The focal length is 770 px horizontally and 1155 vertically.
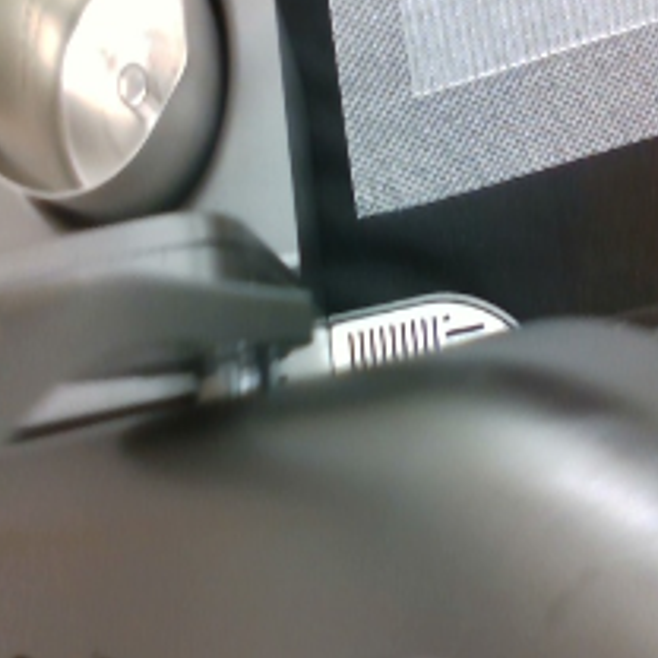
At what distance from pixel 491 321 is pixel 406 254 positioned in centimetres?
5.7

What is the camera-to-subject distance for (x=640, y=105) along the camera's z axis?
0.43 metres

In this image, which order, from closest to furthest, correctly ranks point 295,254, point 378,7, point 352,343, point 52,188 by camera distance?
point 295,254 < point 52,188 < point 352,343 < point 378,7

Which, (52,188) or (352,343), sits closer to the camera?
(52,188)

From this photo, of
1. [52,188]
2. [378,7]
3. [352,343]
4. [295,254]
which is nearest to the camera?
[295,254]

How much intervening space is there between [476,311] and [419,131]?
0.08m

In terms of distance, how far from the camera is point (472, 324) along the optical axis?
0.41 m

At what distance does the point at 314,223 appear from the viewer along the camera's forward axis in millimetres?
416

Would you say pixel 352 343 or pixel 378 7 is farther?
pixel 378 7

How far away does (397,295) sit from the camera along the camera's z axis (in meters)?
0.44

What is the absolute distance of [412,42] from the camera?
0.45 m

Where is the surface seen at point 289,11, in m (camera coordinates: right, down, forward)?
(-0.023, -0.123, 0.454)

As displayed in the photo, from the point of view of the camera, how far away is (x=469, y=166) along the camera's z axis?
0.44 meters

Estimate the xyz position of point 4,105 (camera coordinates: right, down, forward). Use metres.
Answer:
(-0.144, -0.066, 0.351)

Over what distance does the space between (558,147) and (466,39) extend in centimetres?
6.6

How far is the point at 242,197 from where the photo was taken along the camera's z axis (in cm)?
31.4

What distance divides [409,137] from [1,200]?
8.63 inches

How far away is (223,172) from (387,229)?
0.489ft

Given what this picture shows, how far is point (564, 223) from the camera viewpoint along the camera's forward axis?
43.6 centimetres

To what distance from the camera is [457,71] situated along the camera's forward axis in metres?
0.45

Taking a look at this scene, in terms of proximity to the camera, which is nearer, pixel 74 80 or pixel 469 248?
pixel 74 80

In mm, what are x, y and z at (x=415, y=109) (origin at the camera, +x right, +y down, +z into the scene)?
(50, -84, 446)
